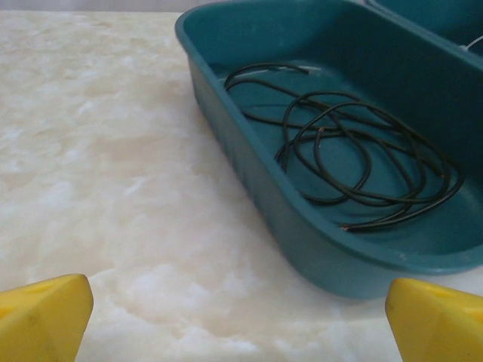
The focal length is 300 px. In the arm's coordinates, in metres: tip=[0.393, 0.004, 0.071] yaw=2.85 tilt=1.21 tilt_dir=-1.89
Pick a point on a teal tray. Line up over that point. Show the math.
Teal tray: at (374, 56)
Going straight down, the gripper lands at: (231, 343)
Offset right in the image ≈ 0.114 m
Offset up in the image ≈ 0.205 m
Image right, in the arm's axes = (cos(yaw), sin(yaw)) = (cos(2.85), sin(2.85)) = (-0.958, 0.287)
Image up, in the arm's axes = (-sin(yaw), cos(yaw)) = (-0.287, -0.958)
Move = offset right · image right + offset up · image up = 0.114 · (-0.958, 0.287) + 0.205 · (-0.287, -0.958) = (-0.168, -0.164) m
New position = tip + move = (0.393, 0.004) + (-0.168, -0.164) = (0.225, -0.160) m
Length of the move = √((-0.168)² + (-0.164)²) = 0.235 m
Lined up before the move (within 0.02 m)? 0.235 ≥ 0.02, so no
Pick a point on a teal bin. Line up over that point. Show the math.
Teal bin: at (455, 20)
Going straight down, the gripper lands at: (231, 343)
Offset right in the image ≈ 0.237 m
Offset up in the image ≈ 0.311 m
Image right, in the arm's axes = (cos(yaw), sin(yaw)) = (cos(2.85), sin(2.85)) = (-0.958, 0.287)
Image up, in the arm's axes = (-sin(yaw), cos(yaw)) = (-0.287, -0.958)
Move = offset right · image right + offset up · image up = 0.237 · (-0.958, 0.287) + 0.311 · (-0.287, -0.958) = (-0.316, -0.230) m
New position = tip + move = (0.393, 0.004) + (-0.316, -0.230) = (0.077, -0.226) m
Length of the move = √((-0.316)² + (-0.230)²) = 0.391 m
Lined up before the move (within 0.02 m)? 0.391 ≥ 0.02, so no
